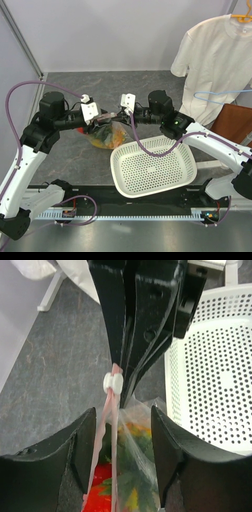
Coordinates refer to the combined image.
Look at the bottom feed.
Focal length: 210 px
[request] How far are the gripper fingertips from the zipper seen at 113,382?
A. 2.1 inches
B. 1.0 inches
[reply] B.
